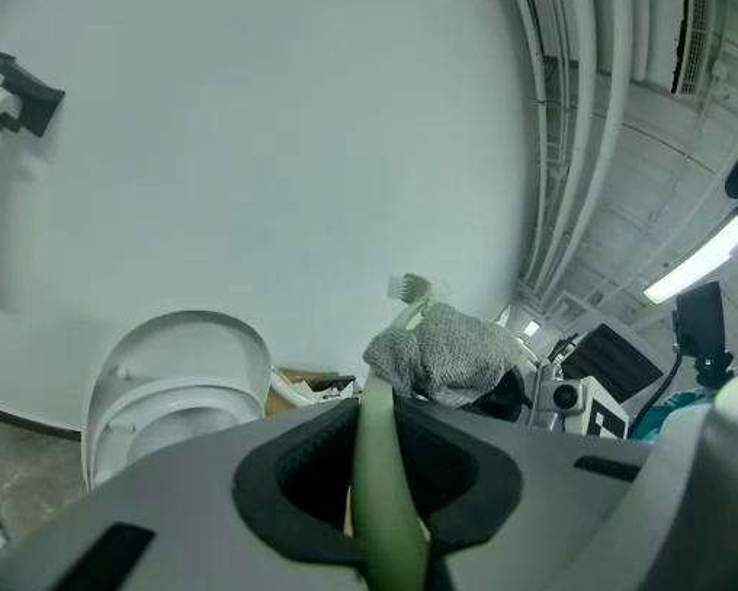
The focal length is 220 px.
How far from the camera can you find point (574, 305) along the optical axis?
7.604ft

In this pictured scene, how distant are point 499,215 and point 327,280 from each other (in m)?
1.280

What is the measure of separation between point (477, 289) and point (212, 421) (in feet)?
6.632

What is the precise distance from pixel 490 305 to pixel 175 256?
3025mm

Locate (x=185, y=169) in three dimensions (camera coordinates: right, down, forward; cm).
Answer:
(-38.0, -25.9, 33.4)

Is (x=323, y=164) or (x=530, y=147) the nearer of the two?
(x=323, y=164)

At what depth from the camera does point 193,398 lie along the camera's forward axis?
269 mm

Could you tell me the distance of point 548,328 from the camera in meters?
3.552

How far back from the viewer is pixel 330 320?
885mm

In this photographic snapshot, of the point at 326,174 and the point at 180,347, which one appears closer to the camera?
the point at 180,347

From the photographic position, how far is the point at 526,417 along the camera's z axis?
0.415 feet

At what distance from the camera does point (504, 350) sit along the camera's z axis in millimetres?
119

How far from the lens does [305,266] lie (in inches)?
26.25

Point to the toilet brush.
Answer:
(384, 468)

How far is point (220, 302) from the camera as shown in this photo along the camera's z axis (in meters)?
0.551

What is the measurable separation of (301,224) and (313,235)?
5.4 centimetres

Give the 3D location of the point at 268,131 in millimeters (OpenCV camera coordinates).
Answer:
(-224, -363, 391)

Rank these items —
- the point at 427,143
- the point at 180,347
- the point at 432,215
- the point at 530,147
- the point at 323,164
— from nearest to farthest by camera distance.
the point at 180,347, the point at 323,164, the point at 427,143, the point at 432,215, the point at 530,147
